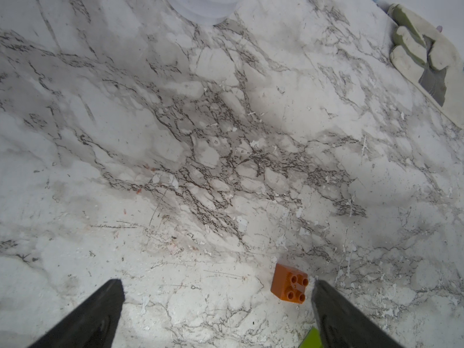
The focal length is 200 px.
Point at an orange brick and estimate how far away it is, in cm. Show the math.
Location: (288, 282)
Opposite edges: (273, 280), (306, 287)
Apparent span = √((306 - 273)² + (287 - 280)²) = 34 px
Physical span ≈ 3.6 cm
Distance = focal length · physical span / apparent span = 200 · 3.6 / 34 = 21.2 cm
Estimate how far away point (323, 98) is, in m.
0.273
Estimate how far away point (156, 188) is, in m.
0.194
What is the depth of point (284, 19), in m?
0.259
